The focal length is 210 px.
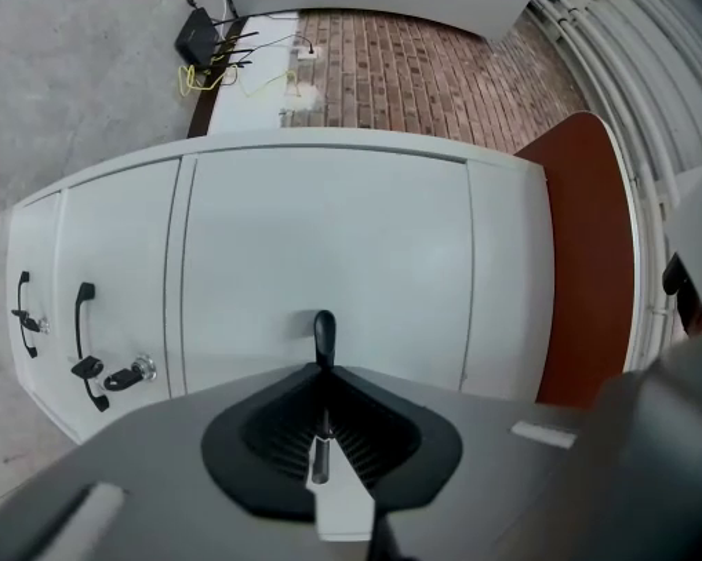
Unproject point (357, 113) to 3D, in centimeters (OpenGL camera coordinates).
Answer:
(4.1, 61.9, -64.3)

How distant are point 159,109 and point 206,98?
24.5 centimetres

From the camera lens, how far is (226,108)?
55.1cm

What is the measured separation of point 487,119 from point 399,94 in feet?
1.360

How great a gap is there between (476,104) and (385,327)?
113.1cm

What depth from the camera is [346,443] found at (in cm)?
8.9

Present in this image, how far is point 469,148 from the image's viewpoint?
11.4 centimetres

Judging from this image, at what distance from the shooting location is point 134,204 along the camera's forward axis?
0.098 meters

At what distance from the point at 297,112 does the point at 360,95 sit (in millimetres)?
259

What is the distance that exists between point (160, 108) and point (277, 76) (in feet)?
1.584

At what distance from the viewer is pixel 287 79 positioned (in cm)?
60.6

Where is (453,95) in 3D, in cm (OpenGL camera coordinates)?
(47.2, 78.8, -67.9)

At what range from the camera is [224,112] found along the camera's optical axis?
0.550m

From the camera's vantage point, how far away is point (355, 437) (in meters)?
0.084

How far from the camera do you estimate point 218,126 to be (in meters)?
0.551

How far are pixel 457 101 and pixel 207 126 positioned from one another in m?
1.027

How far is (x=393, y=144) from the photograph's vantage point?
110mm

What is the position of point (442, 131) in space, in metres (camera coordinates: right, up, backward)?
(0.370, 0.569, -0.675)
